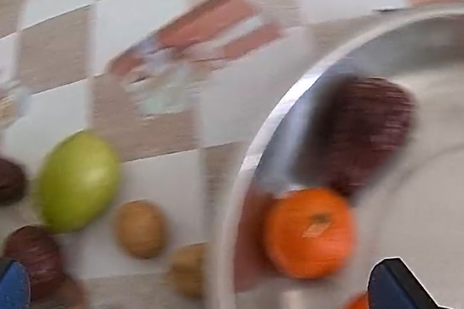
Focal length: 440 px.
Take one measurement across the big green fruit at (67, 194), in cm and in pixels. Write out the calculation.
True size ≈ 5.1 cm
Endpoints: (45, 224), (108, 142)
Apparent size = √((108 - 45)² + (224 - 142)²) = 103 px
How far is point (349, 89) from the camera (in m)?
0.185
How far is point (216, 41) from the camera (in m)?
0.242
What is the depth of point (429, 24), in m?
0.180
